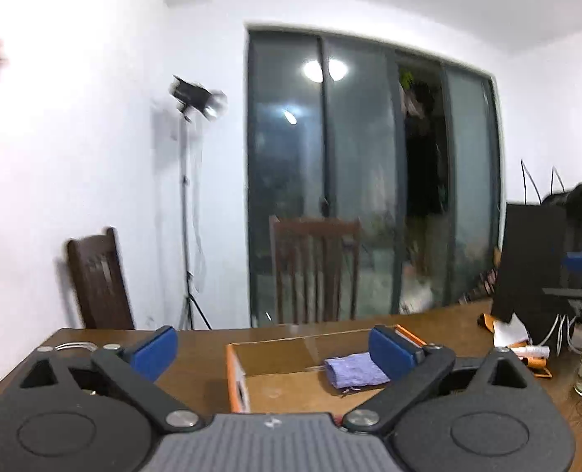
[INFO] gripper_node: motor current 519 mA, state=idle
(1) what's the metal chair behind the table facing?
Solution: It's wooden, not metal; it faces the table.
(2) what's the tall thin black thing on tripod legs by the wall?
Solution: A light on a stand.
(3) Tell me the distance from the viewpoint to the purple knitted pouch at [353, 369]. No need to be exact. Tell me briefly.
Solution: Close to 0.5 meters.
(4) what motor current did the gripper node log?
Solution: It logged a motor current of 519 mA.
(5) What's the distance between the spot at [536, 266] and the purple knitted pouch at [353, 369]? No need to be exact. Tell me briefly.
Solution: Around 0.5 meters.
(6) What distance is the spot at [536, 266] from the camera at? No need to be exact. Tell me briefly.
Solution: Roughly 0.6 meters from the viewpoint.
(7) What's the camera depth reading for the light stand at [185, 224]? No need to be exact. Tell me briefly.
Solution: About 1.7 meters.
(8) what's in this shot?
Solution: Two dark gripper jaws with blue parts reach over a wooden table holding an open box with a purple cloth-like item in it, with chairs, a light stand and glass sliding doors behind.
